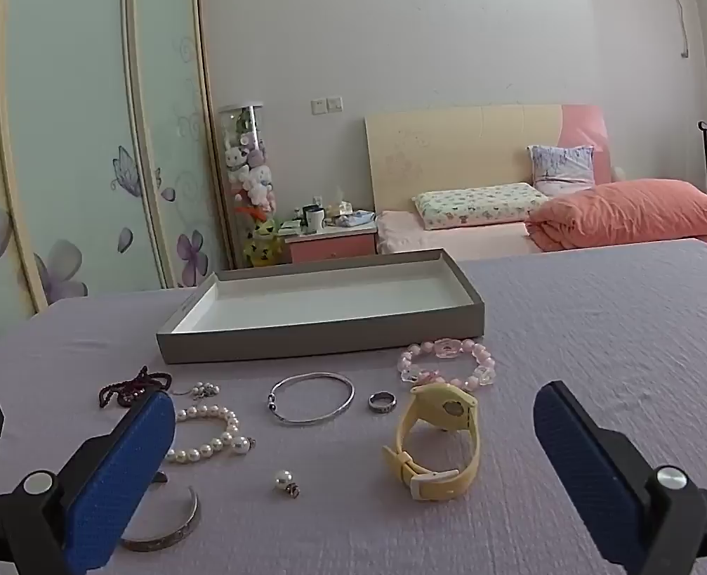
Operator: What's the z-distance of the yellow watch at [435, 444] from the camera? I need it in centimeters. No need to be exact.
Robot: 27
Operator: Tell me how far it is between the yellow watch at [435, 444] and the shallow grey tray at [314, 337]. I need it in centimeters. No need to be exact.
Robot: 17
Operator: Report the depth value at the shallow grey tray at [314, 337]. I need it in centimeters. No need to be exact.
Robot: 40
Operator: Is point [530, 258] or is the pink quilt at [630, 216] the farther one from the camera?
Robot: pink quilt at [630, 216]
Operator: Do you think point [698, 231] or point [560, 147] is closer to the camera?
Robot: point [698, 231]
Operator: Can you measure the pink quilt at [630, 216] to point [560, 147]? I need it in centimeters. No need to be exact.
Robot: 124
